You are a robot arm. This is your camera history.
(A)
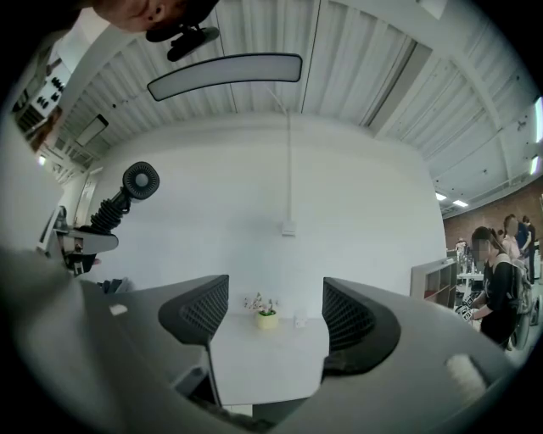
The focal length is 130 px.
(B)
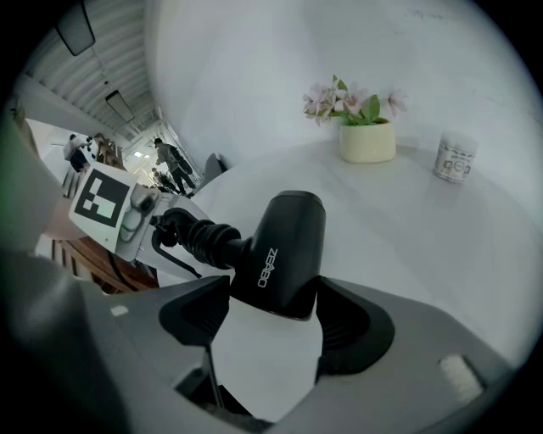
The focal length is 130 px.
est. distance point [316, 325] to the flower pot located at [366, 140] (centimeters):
30.0
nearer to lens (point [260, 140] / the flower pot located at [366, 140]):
flower pot located at [366, 140]
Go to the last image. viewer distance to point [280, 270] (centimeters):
9.3
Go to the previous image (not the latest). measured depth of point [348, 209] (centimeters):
85.2
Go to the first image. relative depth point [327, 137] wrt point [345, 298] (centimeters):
97.5
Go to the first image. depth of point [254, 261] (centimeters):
76.1
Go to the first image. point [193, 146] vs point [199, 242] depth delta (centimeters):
23.3
